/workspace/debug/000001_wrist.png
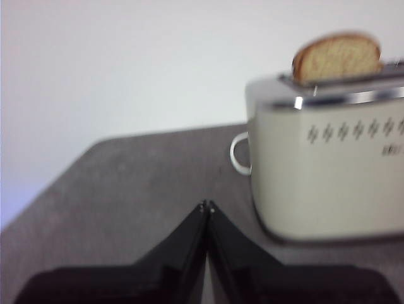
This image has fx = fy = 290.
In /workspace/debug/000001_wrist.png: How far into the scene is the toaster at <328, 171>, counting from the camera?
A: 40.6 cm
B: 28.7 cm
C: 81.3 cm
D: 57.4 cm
B: 28.7 cm
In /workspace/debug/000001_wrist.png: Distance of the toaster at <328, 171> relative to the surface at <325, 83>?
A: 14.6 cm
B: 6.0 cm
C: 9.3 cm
C: 9.3 cm
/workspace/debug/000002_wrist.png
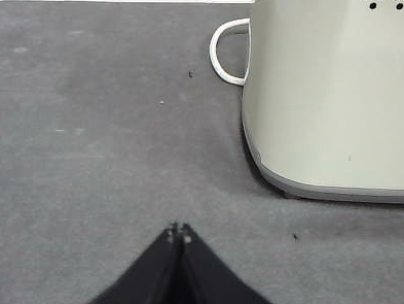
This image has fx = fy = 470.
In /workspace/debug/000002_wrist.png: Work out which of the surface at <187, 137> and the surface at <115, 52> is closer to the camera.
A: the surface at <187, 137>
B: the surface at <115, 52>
A: the surface at <187, 137>
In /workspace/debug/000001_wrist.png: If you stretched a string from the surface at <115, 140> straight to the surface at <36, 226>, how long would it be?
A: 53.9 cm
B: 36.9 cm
B: 36.9 cm
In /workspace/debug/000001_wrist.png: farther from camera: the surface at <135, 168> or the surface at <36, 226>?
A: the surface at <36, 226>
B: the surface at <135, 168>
B: the surface at <135, 168>
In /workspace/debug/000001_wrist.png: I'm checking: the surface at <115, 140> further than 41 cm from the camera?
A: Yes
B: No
A: Yes
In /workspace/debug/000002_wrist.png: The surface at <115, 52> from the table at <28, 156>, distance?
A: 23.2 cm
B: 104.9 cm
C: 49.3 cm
A: 23.2 cm
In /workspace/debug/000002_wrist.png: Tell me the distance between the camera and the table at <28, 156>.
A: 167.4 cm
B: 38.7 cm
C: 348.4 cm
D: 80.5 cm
B: 38.7 cm
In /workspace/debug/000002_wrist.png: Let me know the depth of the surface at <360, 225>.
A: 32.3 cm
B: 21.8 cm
A: 32.3 cm
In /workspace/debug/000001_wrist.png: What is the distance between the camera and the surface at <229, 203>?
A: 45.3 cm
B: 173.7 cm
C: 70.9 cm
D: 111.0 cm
A: 45.3 cm
